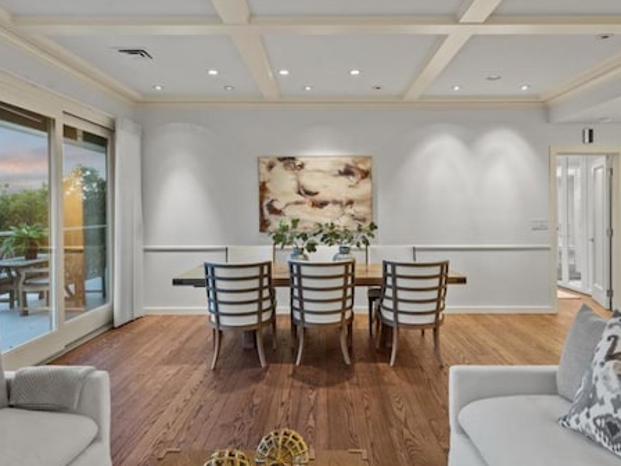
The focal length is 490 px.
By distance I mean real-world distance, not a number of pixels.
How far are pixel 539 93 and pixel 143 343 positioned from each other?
5440 millimetres

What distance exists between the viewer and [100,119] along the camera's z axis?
529 centimetres

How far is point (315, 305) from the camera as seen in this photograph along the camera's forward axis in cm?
424

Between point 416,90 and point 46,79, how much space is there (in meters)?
3.85

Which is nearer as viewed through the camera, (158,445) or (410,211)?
(158,445)

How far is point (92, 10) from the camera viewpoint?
3.43 metres

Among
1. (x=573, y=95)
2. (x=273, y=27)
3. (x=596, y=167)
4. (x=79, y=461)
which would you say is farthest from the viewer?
(x=596, y=167)

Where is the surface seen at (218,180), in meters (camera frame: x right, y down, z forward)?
(-1.20, -0.67, 6.26)

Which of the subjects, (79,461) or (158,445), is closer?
(79,461)

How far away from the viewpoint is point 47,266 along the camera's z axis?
4.35m

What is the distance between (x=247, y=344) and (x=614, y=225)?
5015mm

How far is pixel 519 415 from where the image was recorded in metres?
1.95

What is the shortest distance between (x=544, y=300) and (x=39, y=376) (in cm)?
606

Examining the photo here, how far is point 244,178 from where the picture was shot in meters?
6.29

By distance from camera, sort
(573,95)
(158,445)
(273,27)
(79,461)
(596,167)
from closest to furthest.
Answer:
(79,461) → (158,445) → (273,27) → (573,95) → (596,167)

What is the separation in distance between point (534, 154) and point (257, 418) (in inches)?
201

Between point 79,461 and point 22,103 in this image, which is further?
point 22,103

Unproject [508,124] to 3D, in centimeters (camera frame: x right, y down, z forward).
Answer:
(251, -139, 642)

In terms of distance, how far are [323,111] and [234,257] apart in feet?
7.35

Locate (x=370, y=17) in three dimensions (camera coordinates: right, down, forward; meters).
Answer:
(0.44, -1.61, 3.70)

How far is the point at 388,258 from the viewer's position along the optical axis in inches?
231

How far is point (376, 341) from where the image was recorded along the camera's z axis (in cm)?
496

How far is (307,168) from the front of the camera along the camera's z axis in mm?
6305
